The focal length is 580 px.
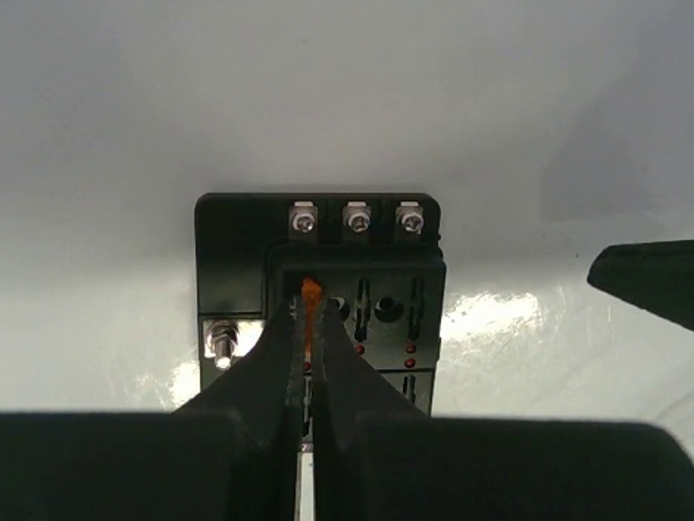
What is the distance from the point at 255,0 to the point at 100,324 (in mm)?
101

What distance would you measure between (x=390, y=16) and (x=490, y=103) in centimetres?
3.7

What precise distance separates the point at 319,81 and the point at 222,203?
4.2cm

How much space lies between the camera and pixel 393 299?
0.164 meters

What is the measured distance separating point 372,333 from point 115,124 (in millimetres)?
90

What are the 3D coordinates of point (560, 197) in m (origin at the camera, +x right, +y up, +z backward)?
(0.064, 0.019, -0.175)

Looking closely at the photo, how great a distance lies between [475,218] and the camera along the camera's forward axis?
17.3 centimetres

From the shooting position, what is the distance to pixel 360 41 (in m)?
0.149

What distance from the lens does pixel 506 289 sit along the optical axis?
18.4cm

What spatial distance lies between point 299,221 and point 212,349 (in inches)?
1.79

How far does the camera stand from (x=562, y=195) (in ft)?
0.573

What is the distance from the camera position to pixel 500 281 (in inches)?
7.17

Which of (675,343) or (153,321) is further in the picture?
(675,343)

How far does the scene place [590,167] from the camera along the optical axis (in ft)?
0.566

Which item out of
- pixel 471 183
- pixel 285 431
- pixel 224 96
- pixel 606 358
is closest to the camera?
pixel 285 431

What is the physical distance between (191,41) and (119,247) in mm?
60

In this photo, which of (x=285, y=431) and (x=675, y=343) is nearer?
(x=285, y=431)

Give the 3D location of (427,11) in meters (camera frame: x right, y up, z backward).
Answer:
(0.021, 0.065, -0.149)

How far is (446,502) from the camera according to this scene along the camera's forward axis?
0.104 ft

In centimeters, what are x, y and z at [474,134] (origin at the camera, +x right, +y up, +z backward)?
(3.6, 3.5, -16.3)

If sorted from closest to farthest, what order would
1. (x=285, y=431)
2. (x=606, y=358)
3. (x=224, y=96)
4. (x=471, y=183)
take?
(x=285, y=431) < (x=224, y=96) < (x=471, y=183) < (x=606, y=358)

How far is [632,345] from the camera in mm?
199

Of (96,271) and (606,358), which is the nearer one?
(96,271)
